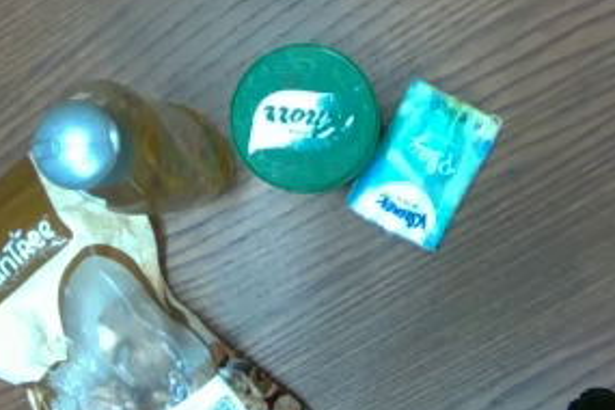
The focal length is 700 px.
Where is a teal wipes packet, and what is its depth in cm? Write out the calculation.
Location: (413, 186)
Edge pixels: (388, 229), (459, 100)
Size in pixels = sqrt((459 - 388)^2 + (229 - 100)^2) = 147 px
Physical size: about 7.3 cm
Distance = focal length * physical size / size in pixels = 700 * 7.3 / 147 = 34.8 cm
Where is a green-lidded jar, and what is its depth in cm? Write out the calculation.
Location: (307, 115)
Edge pixels: (231, 117), (378, 117)
Size in pixels = 378 - 231 = 147 px
Physical size: about 6.3 cm
Distance = focal length * physical size / size in pixels = 700 * 6.3 / 147 = 30.0 cm
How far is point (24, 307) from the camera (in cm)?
37.9
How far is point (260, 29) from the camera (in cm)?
39.3
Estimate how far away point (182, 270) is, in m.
0.400
